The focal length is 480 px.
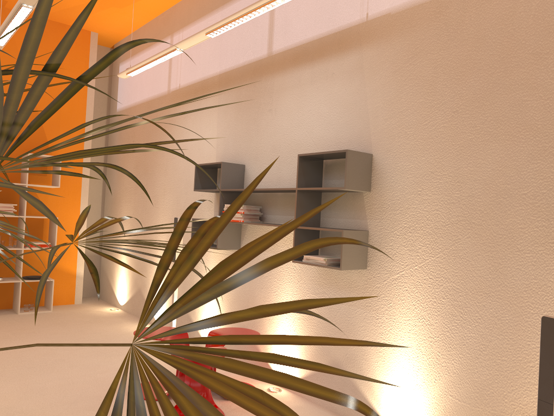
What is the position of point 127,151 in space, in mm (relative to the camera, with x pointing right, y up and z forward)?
(-443, 166, 1426)

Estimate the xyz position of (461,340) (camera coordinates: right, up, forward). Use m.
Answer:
(1.05, -0.75, 2.73)

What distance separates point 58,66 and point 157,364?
24.8 inches

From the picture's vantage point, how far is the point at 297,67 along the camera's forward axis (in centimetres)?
397

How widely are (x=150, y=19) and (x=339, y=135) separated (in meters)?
3.94

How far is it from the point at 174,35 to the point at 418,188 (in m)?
3.97

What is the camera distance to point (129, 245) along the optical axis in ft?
5.33

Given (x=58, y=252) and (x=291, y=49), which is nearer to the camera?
(x=291, y=49)

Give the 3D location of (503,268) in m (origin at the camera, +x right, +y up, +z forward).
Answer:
(1.21, -0.32, 2.57)

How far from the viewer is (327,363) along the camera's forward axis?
3535 mm

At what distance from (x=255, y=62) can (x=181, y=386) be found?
12.7 ft

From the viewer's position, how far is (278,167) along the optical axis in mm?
4095

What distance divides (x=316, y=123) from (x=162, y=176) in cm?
268

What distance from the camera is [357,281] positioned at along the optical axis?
132 inches

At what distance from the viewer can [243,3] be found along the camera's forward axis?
4.64 meters

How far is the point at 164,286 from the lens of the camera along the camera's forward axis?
1.10 m

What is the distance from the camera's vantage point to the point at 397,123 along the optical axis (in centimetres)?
316

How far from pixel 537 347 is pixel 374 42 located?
216 centimetres

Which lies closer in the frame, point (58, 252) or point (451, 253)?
point (451, 253)

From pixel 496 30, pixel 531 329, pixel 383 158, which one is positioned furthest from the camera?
pixel 383 158

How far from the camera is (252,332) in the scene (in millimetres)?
3848

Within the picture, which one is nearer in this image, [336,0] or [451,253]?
[451,253]

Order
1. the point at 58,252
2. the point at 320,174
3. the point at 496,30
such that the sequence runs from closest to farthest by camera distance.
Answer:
the point at 496,30 → the point at 320,174 → the point at 58,252
